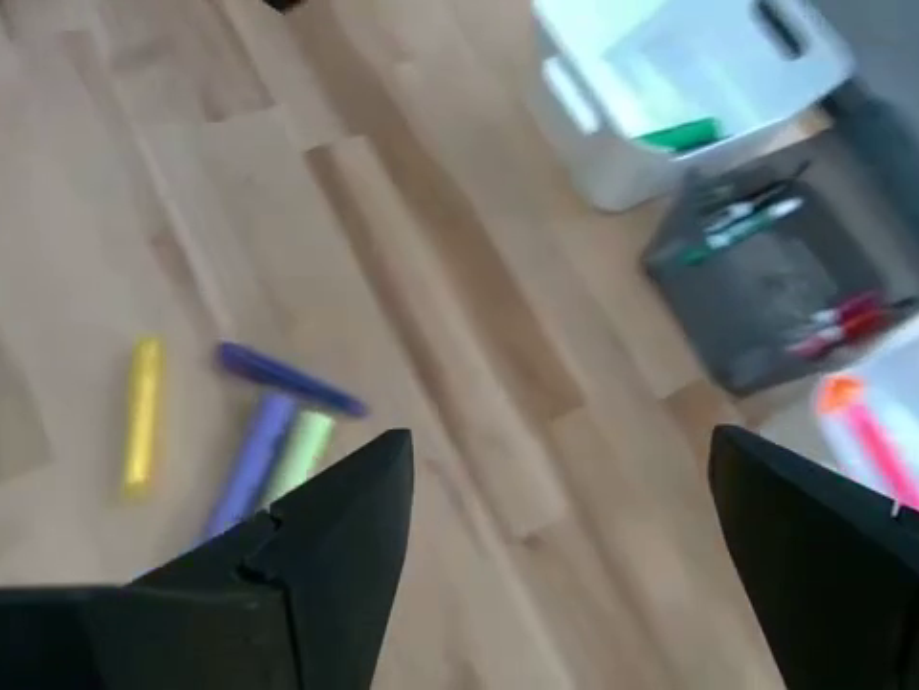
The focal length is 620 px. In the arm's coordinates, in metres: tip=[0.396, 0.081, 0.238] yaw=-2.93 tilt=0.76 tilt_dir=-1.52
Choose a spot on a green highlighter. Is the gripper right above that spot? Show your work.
Green highlighter: pixel (311, 434)
Where the gripper would land: (458, 551)
Offset right in the image ≈ -0.082 m
Offset up in the image ≈ 0.056 m
Image right, in the arm's axes = (cos(yaw), sin(yaw)) = (cos(-2.93), sin(-2.93)) = (-0.978, -0.210)
Image up, in the arm's axes = (-sin(yaw), cos(yaw)) = (0.210, -0.978)
Move = offset right × image right + offset up × image up = -0.082 × (-0.978, -0.210) + 0.056 × (0.210, -0.978) = (0.092, -0.038) m
Target = tip + move = (0.396, 0.081) + (0.092, -0.038) = (0.488, 0.043) m
Distance to move = √(0.092² + (-0.038)²) = 0.100 m
Lined up (within 0.02 m)? 0.100 ≥ 0.02, so no
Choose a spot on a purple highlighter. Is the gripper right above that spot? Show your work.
Purple highlighter: pixel (276, 409)
Where the gripper would land: (458, 551)
Offset right in the image ≈ -0.102 m
Offset up in the image ≈ 0.069 m
Image right, in the arm's axes = (cos(yaw), sin(yaw)) = (cos(-2.93), sin(-2.93)) = (-0.978, -0.210)
Image up, in the arm's axes = (-sin(yaw), cos(yaw)) = (0.210, -0.978)
Move = offset right × image right + offset up × image up = -0.102 × (-0.978, -0.210) + 0.069 × (0.210, -0.978) = (0.114, -0.046) m
Target = tip + move = (0.396, 0.081) + (0.114, -0.046) = (0.510, 0.035) m
Distance to move = √(0.114² + (-0.046)²) = 0.123 m
Lined up (within 0.02 m)? 0.123 ≥ 0.02, so no
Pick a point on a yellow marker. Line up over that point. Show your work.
Yellow marker: pixel (148, 351)
Where the gripper would land: (458, 551)
Offset right in the image ≈ -0.173 m
Offset up in the image ≈ 0.096 m
Image right, in the arm's axes = (cos(yaw), sin(yaw)) = (cos(-2.93), sin(-2.93)) = (-0.978, -0.210)
Image up, in the arm's axes = (-sin(yaw), cos(yaw)) = (0.210, -0.978)
Move = offset right × image right + offset up × image up = -0.173 × (-0.978, -0.210) + 0.096 × (0.210, -0.978) = (0.189, -0.058) m
Target = tip + move = (0.396, 0.081) + (0.189, -0.058) = (0.585, 0.023) m
Distance to move = √(0.189² + (-0.058)²) = 0.198 m
Lined up before moving (within 0.02 m)? 0.198 ≥ 0.02, so no
